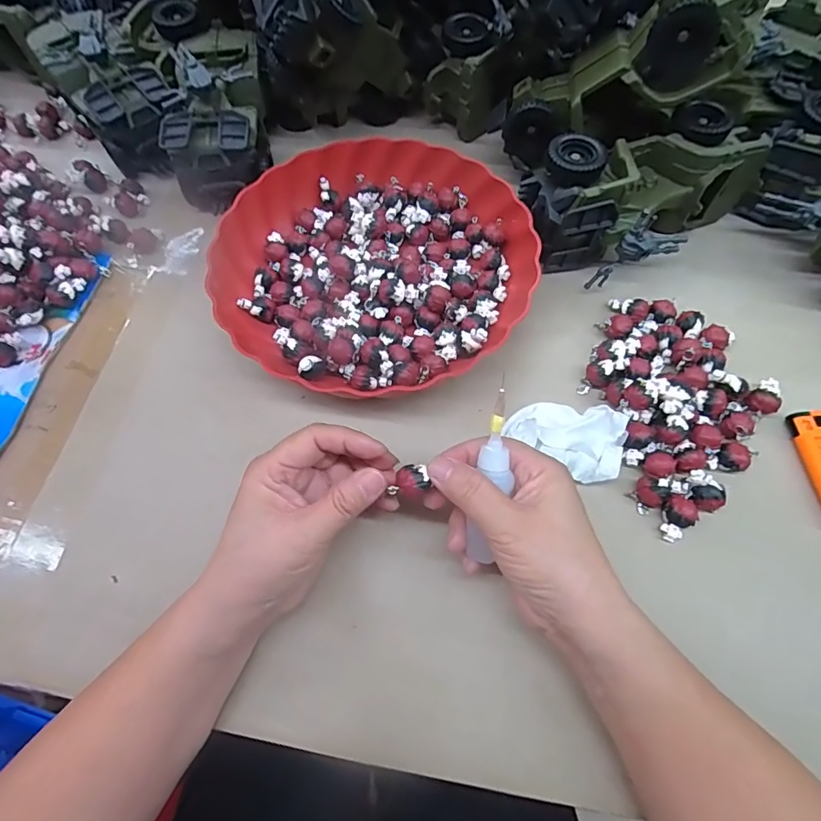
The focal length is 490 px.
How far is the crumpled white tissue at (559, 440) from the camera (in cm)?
33.3
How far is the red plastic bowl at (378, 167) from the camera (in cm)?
39.4
